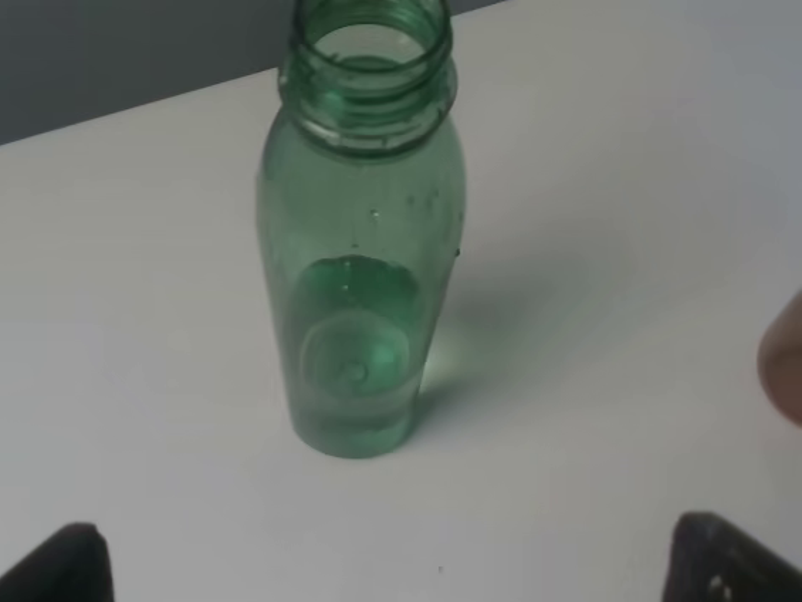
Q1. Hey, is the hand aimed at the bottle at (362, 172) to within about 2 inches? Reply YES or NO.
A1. YES

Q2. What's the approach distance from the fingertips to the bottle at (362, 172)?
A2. 4.8 inches.

